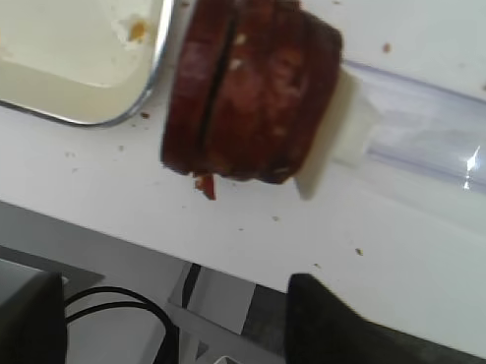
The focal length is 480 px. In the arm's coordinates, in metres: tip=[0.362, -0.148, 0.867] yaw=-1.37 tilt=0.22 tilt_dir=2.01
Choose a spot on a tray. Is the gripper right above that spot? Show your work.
Tray: at (54, 37)
Going straight down, the gripper lands at: (215, 189)
Error right in the picture ≈ -0.072 m
Error up in the picture ≈ 0.049 m
Picture right, in the arm's axes = (cos(yaw), sin(yaw)) = (cos(-1.37), sin(-1.37)) = (0.199, -0.980)
Picture up, in the arm's axes = (-sin(yaw), cos(yaw)) = (0.980, 0.199)
Move = error right × picture right + error up × picture up = -0.072 × (0.199, -0.980) + 0.049 × (0.980, 0.199) = (0.034, 0.080) m
New position = tip + move = (0.362, -0.148) + (0.034, 0.080) = (0.396, -0.068) m
Distance to move = √(0.034² + 0.080²) = 0.087 m
Lined up (within 0.02 m)? 0.087 ≥ 0.02, so no
